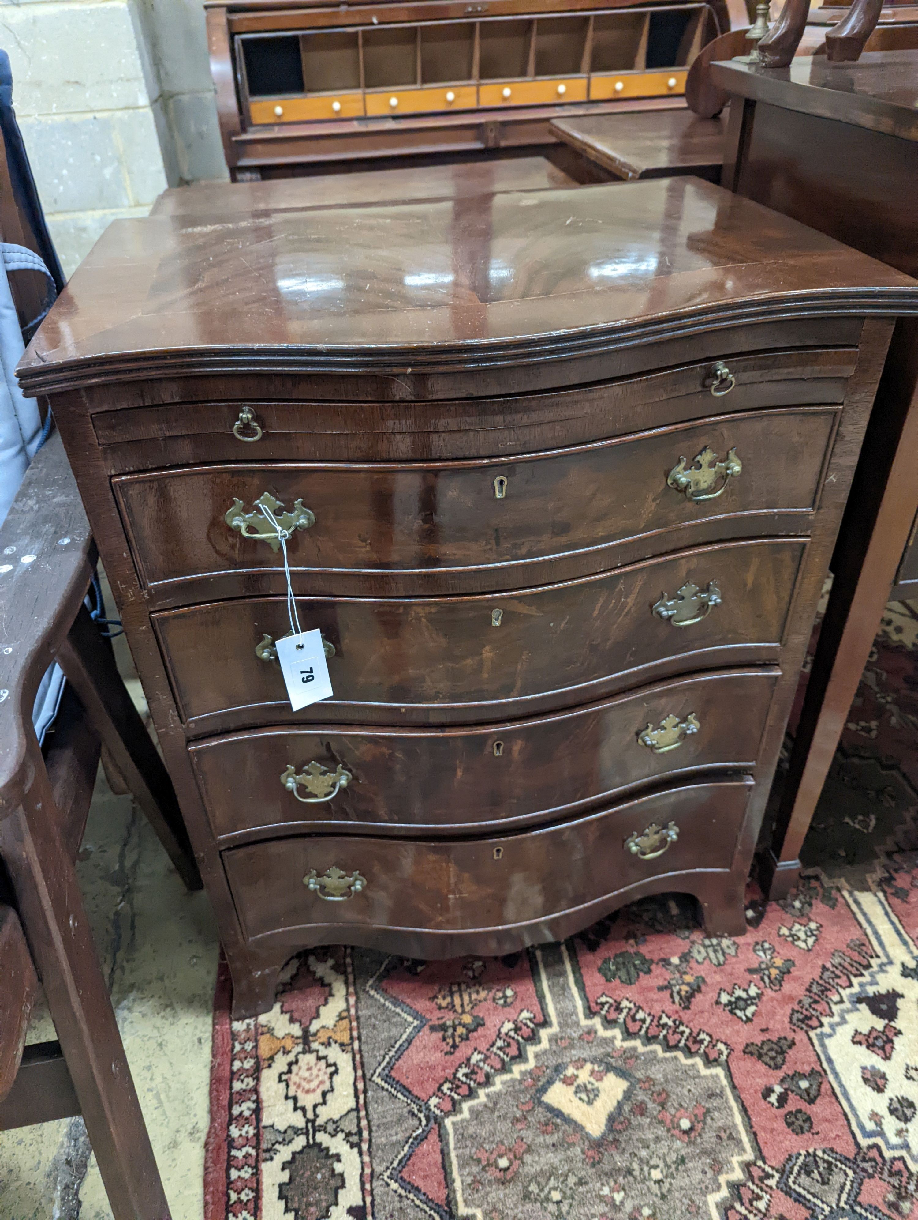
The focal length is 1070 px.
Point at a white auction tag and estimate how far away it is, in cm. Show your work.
Position in the image: (304, 668)
Edge pixels: (299, 636), (307, 706)
Size in the image = √((307 − 299)² + (706 − 636)²) = 70 px
Actual size ≈ 5.2 cm
Depth = focal length × actual size ÷ size in the image = 1070 × 5.2 ÷ 70 = 79.5 cm
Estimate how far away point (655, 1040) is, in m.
0.960
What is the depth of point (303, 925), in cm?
94.6
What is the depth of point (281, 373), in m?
0.665
